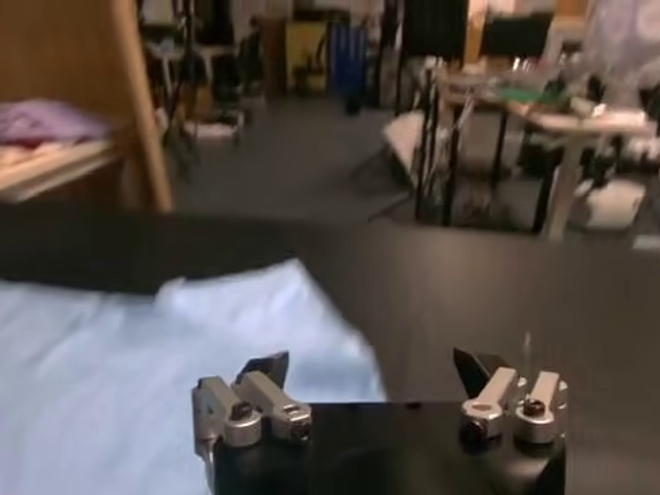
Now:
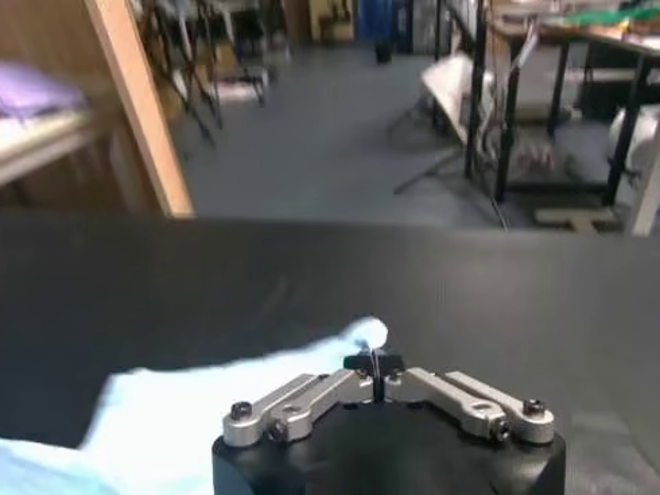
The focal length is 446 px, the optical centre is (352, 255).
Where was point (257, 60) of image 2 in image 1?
[235, 103]
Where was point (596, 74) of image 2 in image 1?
[533, 138]
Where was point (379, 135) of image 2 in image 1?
[343, 178]
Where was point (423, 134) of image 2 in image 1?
[383, 180]
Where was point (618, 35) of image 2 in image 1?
[525, 111]
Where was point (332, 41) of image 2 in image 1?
[305, 91]
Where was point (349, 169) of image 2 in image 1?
[315, 206]
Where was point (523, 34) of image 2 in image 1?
[462, 102]
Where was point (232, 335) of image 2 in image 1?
[246, 265]
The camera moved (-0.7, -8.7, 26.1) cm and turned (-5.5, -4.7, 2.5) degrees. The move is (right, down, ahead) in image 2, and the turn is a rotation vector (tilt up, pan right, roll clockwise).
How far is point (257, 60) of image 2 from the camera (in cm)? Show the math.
In image 1: (235, 103)
Lens distortion: small
Without the rotation = (235, 103) rotated by (5.5, 4.7, -2.5) degrees = (262, 62)
Parallax in x = 262 − 257 = 5 px, too small to triangulate
Depth by eye ≈ 508.6 cm
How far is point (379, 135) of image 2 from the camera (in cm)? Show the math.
In image 1: (343, 178)
Lens distortion: small
Without the rotation = (343, 178) rotated by (5.5, 4.7, -2.5) degrees = (375, 133)
Parallax in x = 375 − 379 = -4 px, too small to triangulate
Depth by eye ≈ 304.3 cm
